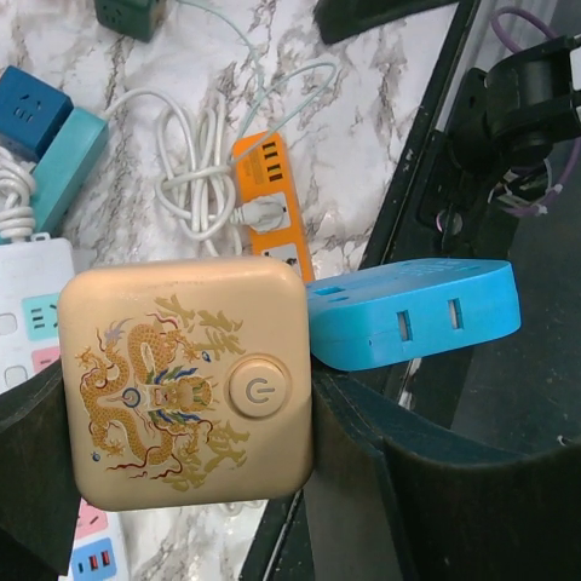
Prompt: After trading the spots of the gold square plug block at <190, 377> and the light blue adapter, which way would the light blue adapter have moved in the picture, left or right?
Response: left

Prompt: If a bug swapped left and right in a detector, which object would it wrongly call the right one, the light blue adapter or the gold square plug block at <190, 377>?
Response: the gold square plug block

